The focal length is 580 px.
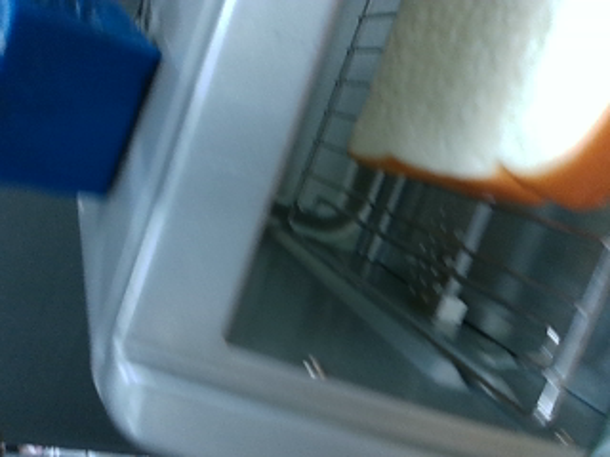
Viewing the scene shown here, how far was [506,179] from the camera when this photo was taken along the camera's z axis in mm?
170

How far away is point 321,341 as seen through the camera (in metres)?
0.17

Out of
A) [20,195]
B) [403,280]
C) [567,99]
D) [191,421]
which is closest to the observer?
[191,421]

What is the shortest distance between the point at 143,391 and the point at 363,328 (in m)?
0.09

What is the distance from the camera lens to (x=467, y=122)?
0.616 ft

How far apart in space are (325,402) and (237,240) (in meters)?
0.04

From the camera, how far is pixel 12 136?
0.16 metres

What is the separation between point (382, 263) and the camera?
13.78 inches

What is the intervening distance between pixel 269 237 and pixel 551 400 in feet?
0.60

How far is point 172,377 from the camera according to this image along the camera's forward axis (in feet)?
0.44

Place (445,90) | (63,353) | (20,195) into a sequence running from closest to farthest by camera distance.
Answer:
(445,90)
(20,195)
(63,353)

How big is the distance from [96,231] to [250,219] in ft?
0.29

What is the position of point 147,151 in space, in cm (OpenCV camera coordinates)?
(-4.3, -2.0, 15.2)

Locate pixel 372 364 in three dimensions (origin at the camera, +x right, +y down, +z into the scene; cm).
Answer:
(1.7, 4.0, 16.9)

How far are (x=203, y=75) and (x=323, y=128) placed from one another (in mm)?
217

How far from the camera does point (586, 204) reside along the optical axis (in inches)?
6.40

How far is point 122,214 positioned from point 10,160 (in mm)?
36

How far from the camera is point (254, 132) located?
0.13 m

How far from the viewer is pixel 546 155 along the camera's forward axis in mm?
157

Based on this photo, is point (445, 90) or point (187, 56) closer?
point (187, 56)

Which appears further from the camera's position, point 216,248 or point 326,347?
point 326,347

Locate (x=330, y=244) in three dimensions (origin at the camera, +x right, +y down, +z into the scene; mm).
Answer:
(10, 11, 358)
